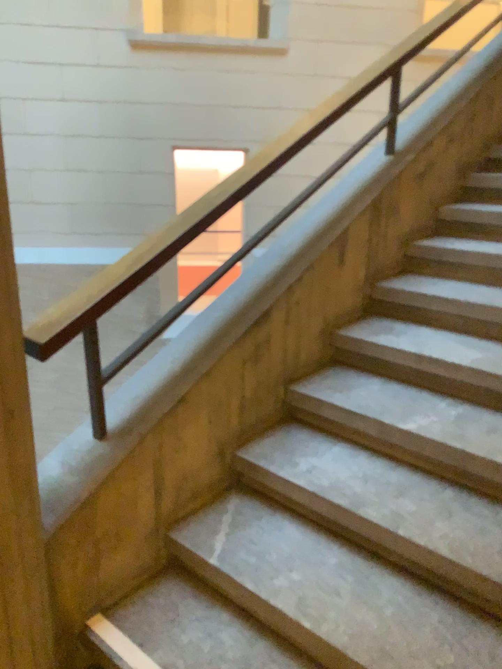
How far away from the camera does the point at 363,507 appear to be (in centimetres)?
169

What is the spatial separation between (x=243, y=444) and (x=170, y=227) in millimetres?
840

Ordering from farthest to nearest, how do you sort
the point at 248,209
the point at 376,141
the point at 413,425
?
1. the point at 376,141
2. the point at 248,209
3. the point at 413,425

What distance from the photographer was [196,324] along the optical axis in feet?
6.54

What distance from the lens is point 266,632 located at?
1585 millimetres

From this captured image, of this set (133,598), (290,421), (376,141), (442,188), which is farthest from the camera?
(442,188)

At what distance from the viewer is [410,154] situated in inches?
104

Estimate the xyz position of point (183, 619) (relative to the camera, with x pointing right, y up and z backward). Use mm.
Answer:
(-198, -867, -1620)

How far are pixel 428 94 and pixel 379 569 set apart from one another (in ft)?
7.97

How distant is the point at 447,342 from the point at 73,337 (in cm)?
143

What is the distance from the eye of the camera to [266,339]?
2.03 m

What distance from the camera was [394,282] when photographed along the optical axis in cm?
258

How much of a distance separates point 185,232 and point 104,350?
444 mm

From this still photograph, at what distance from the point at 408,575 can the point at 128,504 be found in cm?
86

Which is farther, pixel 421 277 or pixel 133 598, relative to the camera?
pixel 421 277

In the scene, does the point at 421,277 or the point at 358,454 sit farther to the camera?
the point at 421,277

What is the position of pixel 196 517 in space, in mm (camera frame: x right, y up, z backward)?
(-182, -643, -1846)

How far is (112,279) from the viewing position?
1.57 m

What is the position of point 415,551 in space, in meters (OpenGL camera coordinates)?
(0.47, -0.63, -1.54)

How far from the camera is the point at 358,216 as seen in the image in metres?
2.34

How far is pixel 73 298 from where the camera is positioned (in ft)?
5.01

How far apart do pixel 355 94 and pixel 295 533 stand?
67.9 inches

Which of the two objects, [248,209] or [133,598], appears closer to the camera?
[133,598]
